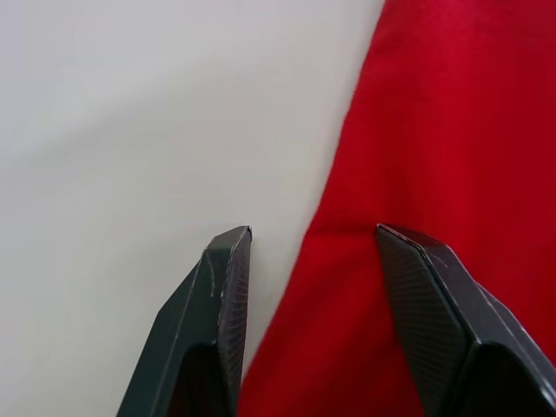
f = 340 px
Input: Is point (x=353, y=68) or point (x=327, y=354) the nearer one?
Output: point (x=327, y=354)
Input: Is point (x=342, y=346) or point (x=433, y=33) the nearer one?
Output: point (x=342, y=346)
Input: Is point (x=232, y=298) or point (x=299, y=247) the nearer one?
Output: point (x=232, y=298)
Input: Tell me the distance from the viewpoint to point (x=274, y=352). (Unit: centimetres) Digits only.
Output: 8.7
Input: What's the 3D distance point (x=299, y=247) to point (x=232, y=298), in centimetres? Digits only.
Output: 3.5
Input: Give me the direct distance from point (x=433, y=33) to point (x=342, y=346). (Unit: centimetres) Digits only.
Output: 9.9
